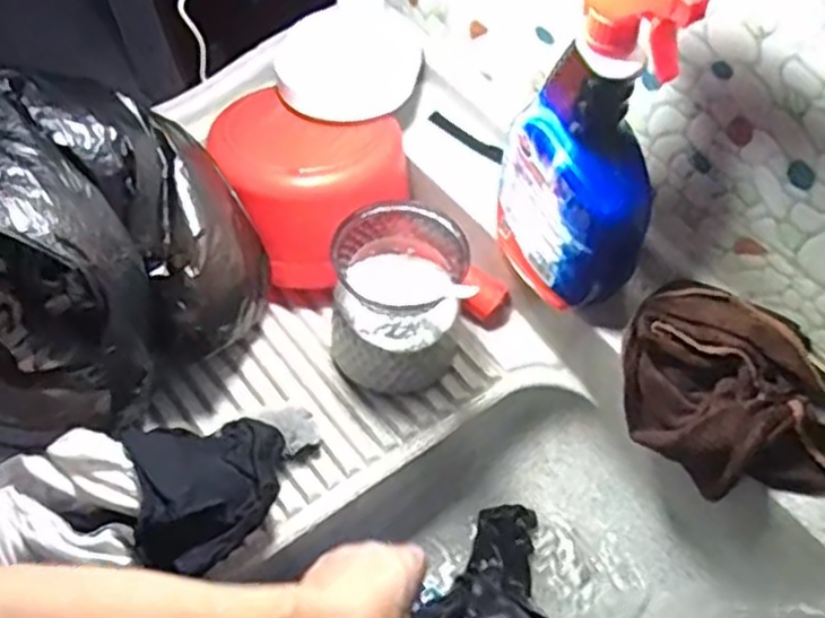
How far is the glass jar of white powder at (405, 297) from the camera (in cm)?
66.1
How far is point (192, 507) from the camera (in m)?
0.540
